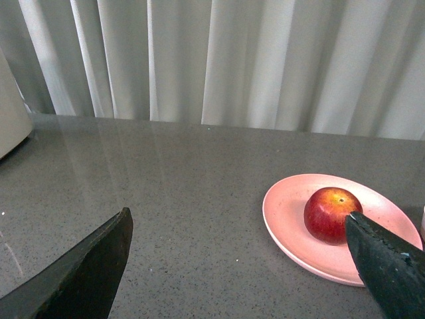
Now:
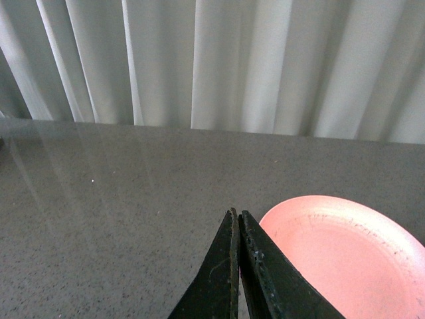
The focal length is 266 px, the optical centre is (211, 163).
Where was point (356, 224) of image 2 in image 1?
hidden
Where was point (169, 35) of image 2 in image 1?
[185, 41]
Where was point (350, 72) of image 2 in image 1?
[342, 74]
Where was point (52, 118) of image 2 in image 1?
[75, 114]
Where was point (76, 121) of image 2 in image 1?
[96, 116]
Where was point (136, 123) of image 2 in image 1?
[152, 119]
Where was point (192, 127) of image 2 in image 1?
[202, 123]
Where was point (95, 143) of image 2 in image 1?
[116, 134]
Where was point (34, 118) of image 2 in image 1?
[58, 113]
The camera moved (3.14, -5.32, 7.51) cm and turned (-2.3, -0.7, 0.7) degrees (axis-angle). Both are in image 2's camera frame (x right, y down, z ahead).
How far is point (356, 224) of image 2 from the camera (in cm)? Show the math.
Same point in image 1: hidden, so can't triangulate
Depth ≈ 39.8 cm
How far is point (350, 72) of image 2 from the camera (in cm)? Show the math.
Same point in image 1: (342, 74)
Lens distortion: small
Without the rotation = (342, 74) rotated by (2.3, 0.7, -0.7) degrees = (347, 60)
Parallax in y = 60 - 72 = -12 px
Pixels from centre = 60 - 163 = -103 px
Depth = (focal length × move down - pixels from centre × move ahead) / parallax = (266 × (-5.32) - (-103) × 7.51) / (-12) = (-1415.12 - (-773.53)) / (-12) = -641.59 / (-12) = 53.5 cm
